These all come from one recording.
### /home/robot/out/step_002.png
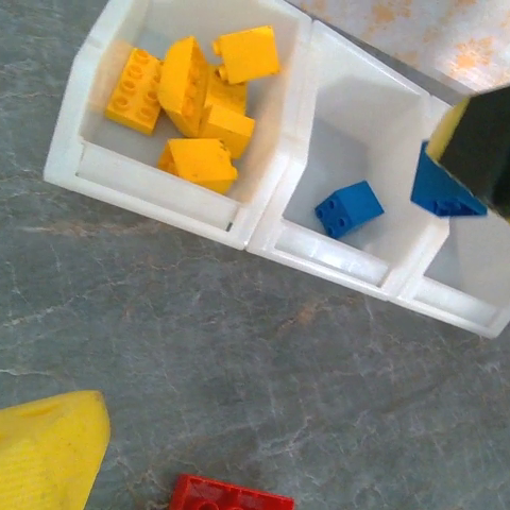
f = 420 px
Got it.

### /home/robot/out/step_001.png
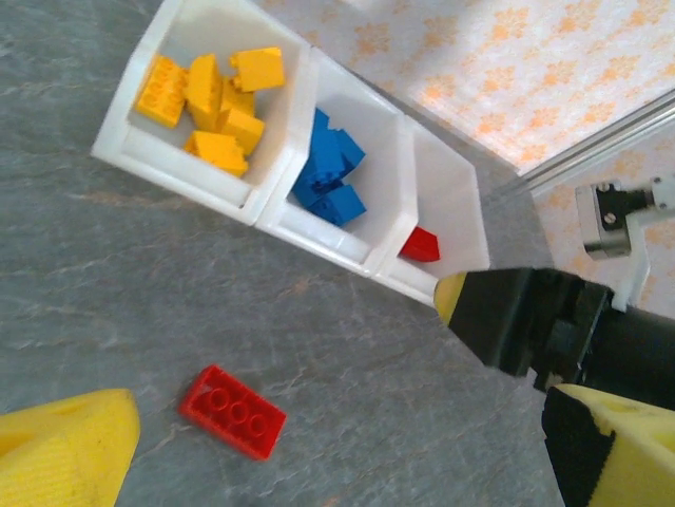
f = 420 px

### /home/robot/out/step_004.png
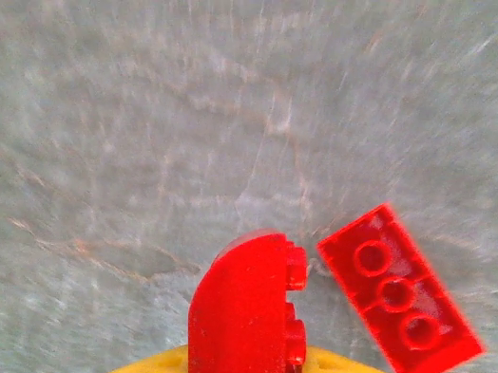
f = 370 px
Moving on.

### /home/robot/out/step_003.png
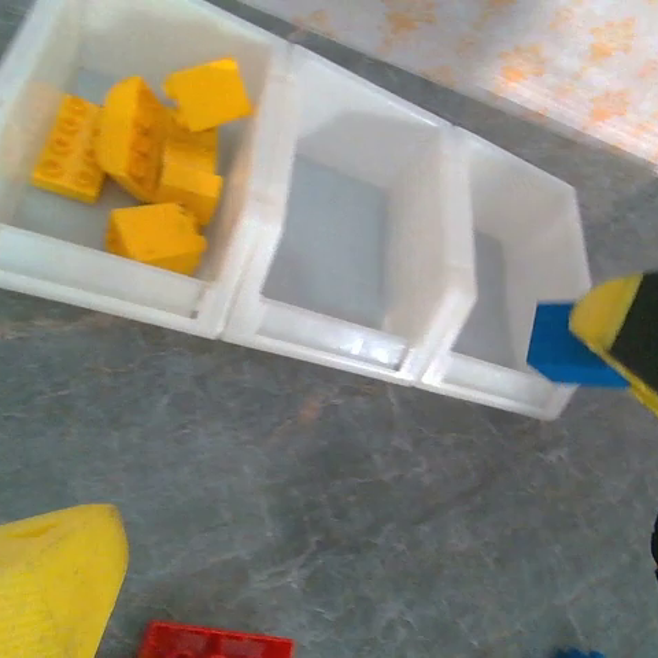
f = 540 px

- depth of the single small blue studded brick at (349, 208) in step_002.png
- About 32.4 centimetres
